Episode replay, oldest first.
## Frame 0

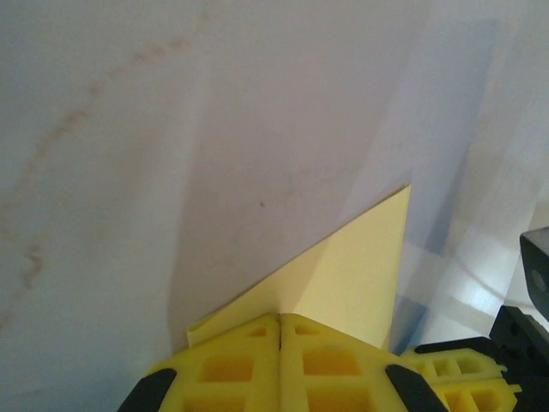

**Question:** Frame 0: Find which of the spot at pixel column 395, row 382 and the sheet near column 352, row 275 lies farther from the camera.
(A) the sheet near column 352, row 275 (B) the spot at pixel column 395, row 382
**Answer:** A

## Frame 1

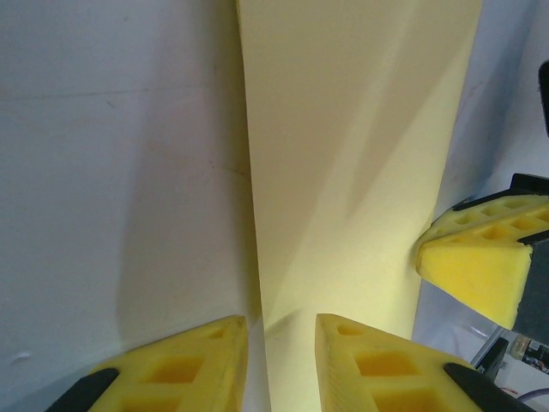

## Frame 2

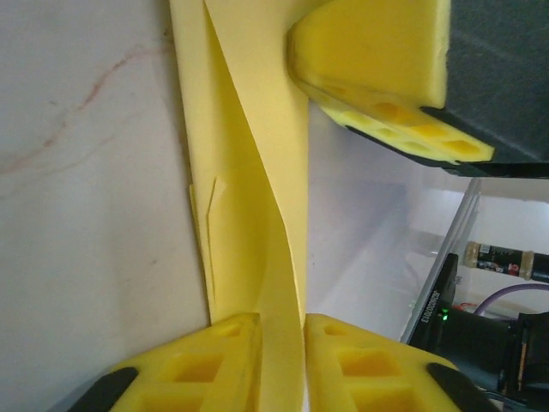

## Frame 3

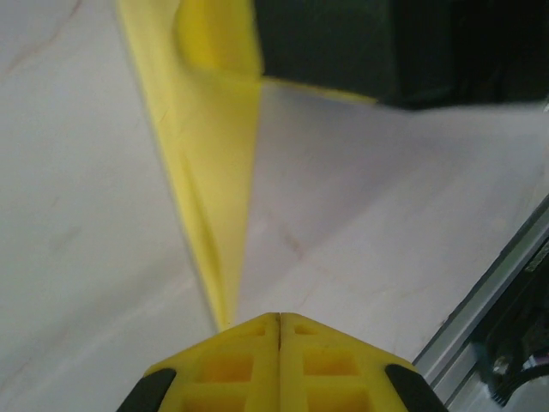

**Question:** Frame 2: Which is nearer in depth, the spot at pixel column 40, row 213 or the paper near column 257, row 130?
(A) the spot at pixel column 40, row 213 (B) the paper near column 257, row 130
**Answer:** A

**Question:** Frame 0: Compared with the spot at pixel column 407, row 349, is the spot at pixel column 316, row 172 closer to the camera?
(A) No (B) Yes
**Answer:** B

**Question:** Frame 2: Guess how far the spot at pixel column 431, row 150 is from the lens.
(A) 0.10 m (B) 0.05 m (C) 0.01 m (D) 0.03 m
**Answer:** A

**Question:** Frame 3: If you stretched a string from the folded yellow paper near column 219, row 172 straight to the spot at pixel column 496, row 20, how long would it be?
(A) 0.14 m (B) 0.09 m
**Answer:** B

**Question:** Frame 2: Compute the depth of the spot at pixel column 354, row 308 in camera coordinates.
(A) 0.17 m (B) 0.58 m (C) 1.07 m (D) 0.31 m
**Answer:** A

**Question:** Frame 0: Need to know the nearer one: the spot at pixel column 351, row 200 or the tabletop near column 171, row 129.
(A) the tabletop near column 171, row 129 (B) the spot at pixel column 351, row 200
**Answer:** A

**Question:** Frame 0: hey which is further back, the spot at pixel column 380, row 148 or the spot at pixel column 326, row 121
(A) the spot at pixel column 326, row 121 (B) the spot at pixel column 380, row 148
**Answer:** B

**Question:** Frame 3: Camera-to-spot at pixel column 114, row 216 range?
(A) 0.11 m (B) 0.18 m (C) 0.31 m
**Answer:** A

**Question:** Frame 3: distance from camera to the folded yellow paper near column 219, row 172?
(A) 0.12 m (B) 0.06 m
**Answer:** A

